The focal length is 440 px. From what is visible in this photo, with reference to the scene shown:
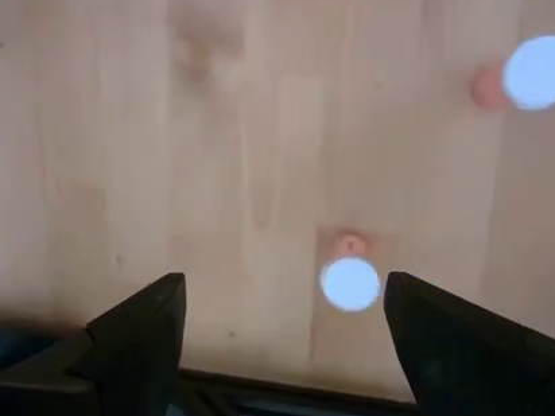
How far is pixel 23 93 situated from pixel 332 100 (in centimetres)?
19.4

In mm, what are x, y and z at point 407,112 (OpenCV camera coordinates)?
(70, -52, 245)

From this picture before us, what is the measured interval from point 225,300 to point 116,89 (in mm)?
147

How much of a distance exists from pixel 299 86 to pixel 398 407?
197 mm

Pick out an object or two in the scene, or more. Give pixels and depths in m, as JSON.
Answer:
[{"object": "small orange bottle", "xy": [350, 276], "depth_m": 0.197}]

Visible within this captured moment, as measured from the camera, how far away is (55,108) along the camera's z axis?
266 mm

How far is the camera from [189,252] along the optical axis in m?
0.271

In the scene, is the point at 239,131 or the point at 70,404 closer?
the point at 70,404

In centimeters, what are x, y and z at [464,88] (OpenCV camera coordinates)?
(9.8, -6.3, 24.0)

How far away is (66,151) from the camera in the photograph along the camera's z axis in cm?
27.0

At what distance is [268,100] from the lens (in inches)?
9.91

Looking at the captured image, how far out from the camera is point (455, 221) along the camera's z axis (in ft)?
0.823

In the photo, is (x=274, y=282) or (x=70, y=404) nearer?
(x=70, y=404)

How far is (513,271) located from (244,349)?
16.4 cm

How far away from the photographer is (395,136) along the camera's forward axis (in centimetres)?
24.7

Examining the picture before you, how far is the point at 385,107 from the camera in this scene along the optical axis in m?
0.245

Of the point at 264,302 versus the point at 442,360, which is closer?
the point at 442,360

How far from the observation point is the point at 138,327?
74mm
